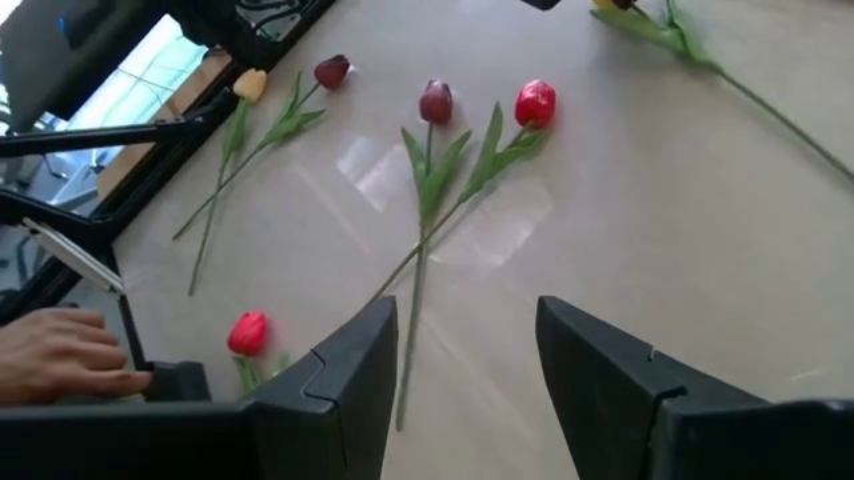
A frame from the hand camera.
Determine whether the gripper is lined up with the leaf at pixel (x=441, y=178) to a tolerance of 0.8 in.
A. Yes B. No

B.

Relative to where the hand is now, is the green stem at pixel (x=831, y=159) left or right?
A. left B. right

B.

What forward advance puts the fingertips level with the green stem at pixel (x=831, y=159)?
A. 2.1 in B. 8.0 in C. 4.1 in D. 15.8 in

B.

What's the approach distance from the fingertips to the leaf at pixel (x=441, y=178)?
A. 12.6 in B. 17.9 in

A.

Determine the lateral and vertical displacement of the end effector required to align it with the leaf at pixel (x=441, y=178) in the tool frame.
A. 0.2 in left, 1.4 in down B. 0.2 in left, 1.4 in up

A.

